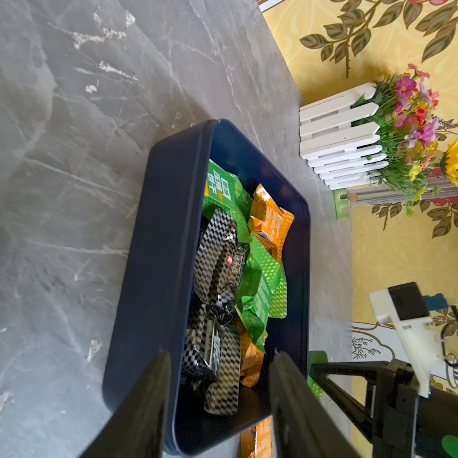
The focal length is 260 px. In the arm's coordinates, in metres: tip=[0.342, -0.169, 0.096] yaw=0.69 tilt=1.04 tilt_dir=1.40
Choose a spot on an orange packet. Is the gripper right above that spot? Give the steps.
Orange packet: pixel (271, 220)
Where the gripper would land: (92, 327)
Offset right in the picture ≈ 0.161 m
Offset up in the picture ≈ 0.073 m
Picture right, in the arm's axes = (cos(yaw), sin(yaw)) = (cos(0.69), sin(0.69)) = (0.771, 0.637)
Picture up, in the arm's axes = (-sin(yaw), cos(yaw)) = (-0.637, 0.771)
Move = offset right × picture right + offset up × picture up = 0.161 × (0.771, 0.637) + 0.073 × (-0.637, 0.771) = (0.078, 0.159) m
New position = tip + move = (0.342, -0.169) + (0.078, 0.159) = (0.420, -0.010) m
Length of the move = √(0.078² + 0.159²) = 0.177 m
Lined up (within 0.02 m)? 0.177 ≥ 0.02, so no
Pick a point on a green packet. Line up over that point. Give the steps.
Green packet: pixel (225, 194)
Where the gripper would land: (92, 327)
Offset right in the picture ≈ 0.096 m
Offset up in the picture ≈ 0.088 m
Picture right, in the arm's axes = (cos(yaw), sin(yaw)) = (cos(0.69), sin(0.69)) = (0.771, 0.637)
Picture up, in the arm's axes = (-sin(yaw), cos(yaw)) = (-0.637, 0.771)
Move = offset right × picture right + offset up × picture up = 0.096 × (0.771, 0.637) + 0.088 × (-0.637, 0.771) = (0.018, 0.129) m
New position = tip + move = (0.342, -0.169) + (0.018, 0.129) = (0.360, -0.040) m
Length of the move = √(0.018² + 0.129²) = 0.130 m
Lined up before moving (within 0.02 m)? 0.130 ≥ 0.02, so no
